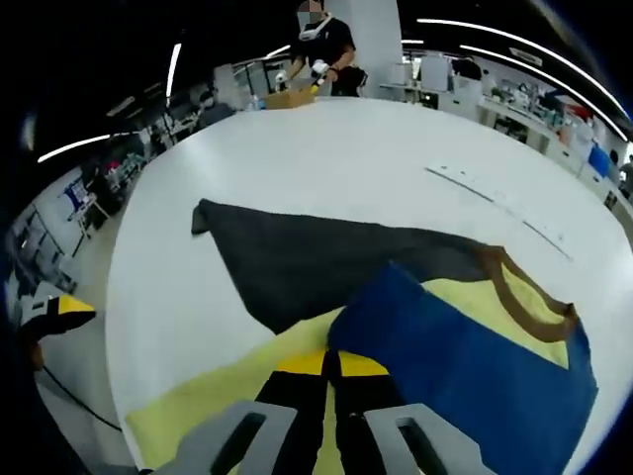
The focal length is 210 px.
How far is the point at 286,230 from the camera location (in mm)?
228

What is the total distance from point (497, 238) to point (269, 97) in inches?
45.36

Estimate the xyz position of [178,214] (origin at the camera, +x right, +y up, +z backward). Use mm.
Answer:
(-276, 76, -311)

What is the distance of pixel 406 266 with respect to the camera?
0.576 feet

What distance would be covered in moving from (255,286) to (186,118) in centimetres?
541.8

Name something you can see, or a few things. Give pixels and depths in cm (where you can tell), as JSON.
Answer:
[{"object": "blue shoulder panel", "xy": [465, 362], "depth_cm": 10.9}, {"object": "brown collar", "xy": [530, 297]}]

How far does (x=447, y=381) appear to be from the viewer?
105 mm

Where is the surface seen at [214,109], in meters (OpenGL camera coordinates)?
(-1.464, 1.887, -1.918)

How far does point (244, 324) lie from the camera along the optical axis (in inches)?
6.45

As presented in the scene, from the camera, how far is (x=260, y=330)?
6.27 inches

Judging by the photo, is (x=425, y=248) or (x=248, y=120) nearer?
(x=425, y=248)

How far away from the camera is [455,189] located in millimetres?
251

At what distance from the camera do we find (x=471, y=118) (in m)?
1.33

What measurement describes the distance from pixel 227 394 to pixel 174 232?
27.4 centimetres

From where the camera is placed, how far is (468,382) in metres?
0.10

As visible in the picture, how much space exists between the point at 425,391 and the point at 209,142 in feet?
3.27

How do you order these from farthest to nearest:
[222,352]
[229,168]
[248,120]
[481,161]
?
[248,120]
[229,168]
[481,161]
[222,352]

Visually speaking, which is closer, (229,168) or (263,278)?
(263,278)
